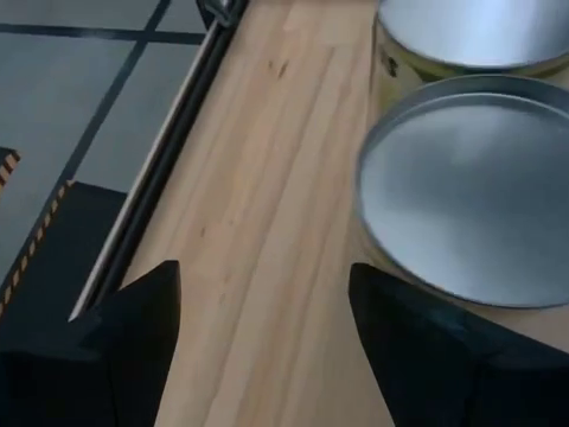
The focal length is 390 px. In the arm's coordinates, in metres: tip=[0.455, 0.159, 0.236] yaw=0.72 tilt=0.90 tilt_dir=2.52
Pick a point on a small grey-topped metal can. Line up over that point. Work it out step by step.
Small grey-topped metal can: pixel (485, 178)
Spot straight below the gripper: (333, 380)
Gap right in the image ≈ 0.060 m
Gap up in the image ≈ 0.021 m
Image right, in the arm's axes = (cos(yaw), sin(yaw)) = (cos(0.72), sin(0.72)) = (0.752, 0.659)
Image up, in the arm's axes = (-sin(yaw), cos(yaw)) = (-0.659, 0.752)
Move = gap right × image right + gap up × image up = 0.060 × (0.752, 0.659) + 0.021 × (-0.659, 0.752) = (0.031, 0.055) m
Target = tip + move = (0.455, 0.159) + (0.031, 0.055) = (0.486, 0.214) m
Length of the move = √(0.031² + 0.055²) = 0.063 m
Already lined up (within 0.02 m)? 0.063 ≥ 0.02, so no
